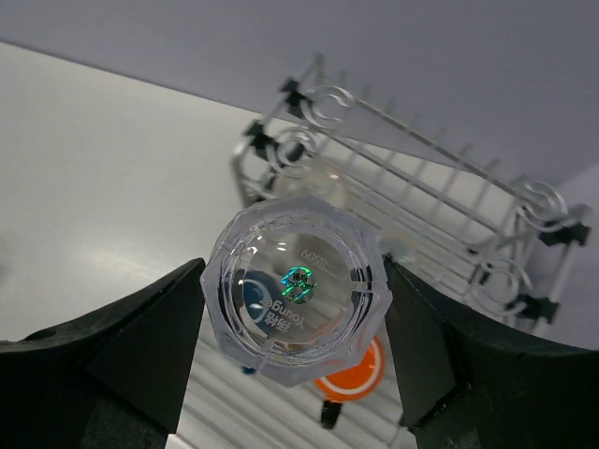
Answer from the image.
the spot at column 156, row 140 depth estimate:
60.7 cm
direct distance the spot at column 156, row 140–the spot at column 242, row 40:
23.3 cm
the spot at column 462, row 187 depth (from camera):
60.1 cm
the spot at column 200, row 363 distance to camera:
50.2 cm
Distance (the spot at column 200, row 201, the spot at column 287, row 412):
33.2 cm
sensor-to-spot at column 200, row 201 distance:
57.7 cm
